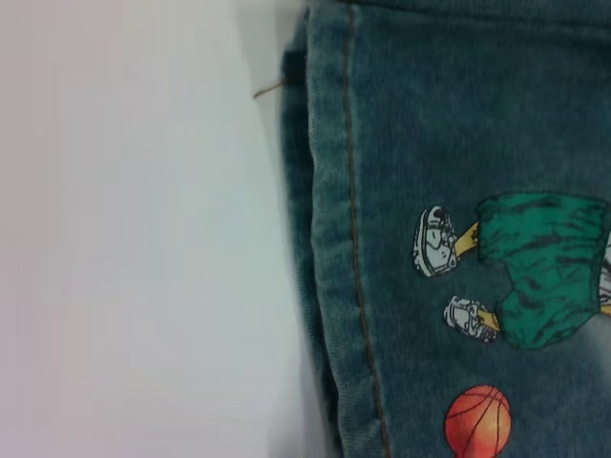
(1) Distance of the stitched hem seen at (329, 239) from the lens, in meters? Return JSON.
Solution: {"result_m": 0.195}
(2) What's the distance to the spot at (43, 258) from the camera position, in meters? Return JSON.
Solution: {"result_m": 0.162}
(3) which is nearer, the spot at (446, 261) or the spot at (92, 379)
Return JSON.
Solution: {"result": "spot at (92, 379)"}
(4) Could you estimate how far the spot at (59, 80) is from the camera, in meters? Return JSON.
Solution: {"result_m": 0.166}
(5) Less than 0.4 m from the camera: is that where the spot at (78, 114) is? Return JSON.
Solution: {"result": true}
(6) Is the spot at (65, 250) further away from the camera than the spot at (432, 19)? Return JSON.
Solution: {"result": false}
(7) For the log: distance between the stitched hem seen at (329, 239) and the spot at (43, 258), in meters? Return JSON.
Solution: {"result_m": 0.087}
